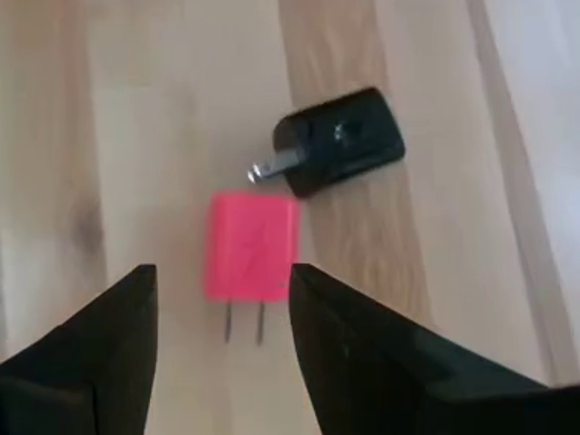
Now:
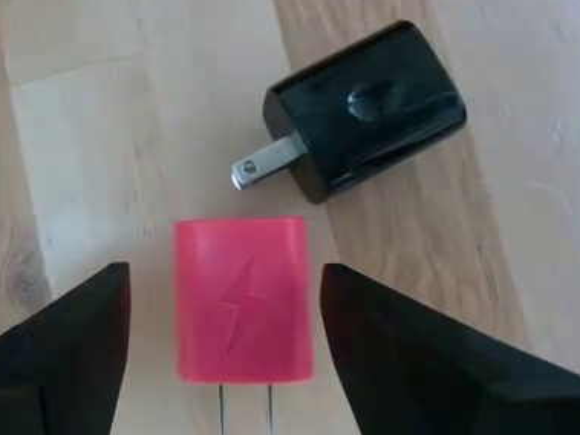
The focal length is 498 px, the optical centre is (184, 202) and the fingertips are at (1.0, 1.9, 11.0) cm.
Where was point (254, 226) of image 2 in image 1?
[266, 203]
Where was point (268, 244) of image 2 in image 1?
[275, 217]
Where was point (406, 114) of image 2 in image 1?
[368, 146]
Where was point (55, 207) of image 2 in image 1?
[117, 177]
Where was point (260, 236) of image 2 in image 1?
[270, 211]
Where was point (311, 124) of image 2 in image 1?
[309, 144]
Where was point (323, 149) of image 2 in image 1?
[315, 160]
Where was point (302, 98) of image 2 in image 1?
[304, 126]
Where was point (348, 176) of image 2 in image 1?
[328, 180]
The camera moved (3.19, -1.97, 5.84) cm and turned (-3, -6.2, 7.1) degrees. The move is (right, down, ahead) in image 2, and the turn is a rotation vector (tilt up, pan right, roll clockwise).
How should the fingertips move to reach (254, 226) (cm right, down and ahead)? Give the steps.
Same point in image 1: (266, 203)
Lens distortion: small
With the camera's turn undone = (266, 203) rotated by (3, 6.2, -7.1) degrees = (320, 163)
Shift in x = 320 - 254 = 66 px
Pixels from centre = 320 - 184 = 136 px
Depth = (focal length * move right - pixels from centre * move ahead) / shift = (498 * 3.19 - 136 * 5.84) / 66 = (1588.62 - 794.24) / 66 = 794.38 / 66 = 12.0 cm
Right of the camera = (x - centre x) * depth / focal length = (254 - 184) * 12.0 / 498 = 1.7 cm
Down from the camera = (y - centre y) * depth / focal length = (226 - 202) * 12.0 / 498 = 0.6 cm
Offset = (right, down, depth) - fingertips = (1.7, 0.6, 12.0) - (1.0, 1.9, 11.0) = (0.7, -1.3, 1.0) cm
Between the fingers? no
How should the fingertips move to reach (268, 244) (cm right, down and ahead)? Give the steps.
Same point in image 1: (275, 217)
Lens distortion: small
With the camera's turn undone = (275, 217) rotated by (3, 6.2, -7.1) degrees = (332, 176)
Shift in y = 176 - 244 = -68 px
Pixels from centre = 176 - 202 = -26 px
Depth = (focal length * move down - pixels from centre * move ahead) / shift = (498 * (-1.97) - (-26) * 5.84) / (-68) = (-981.06 - (-151.84)) / (-68) = -829.22 / (-68) = 12.2 cm
Right of the camera = (x - centre x) * depth / focal length = (268 - 184) * 12.2 / 498 = 2.1 cm
Down from the camera = (y - centre y) * depth / focal length = (244 - 202) * 12.2 / 498 = 1.0 cm
Offset = (right, down, depth) - fingertips = (2.1, 1.0, 12.2) - (1.0, 1.9, 11.0) = (1.1, -0.9, 1.2) cm
Between the fingers? maybe
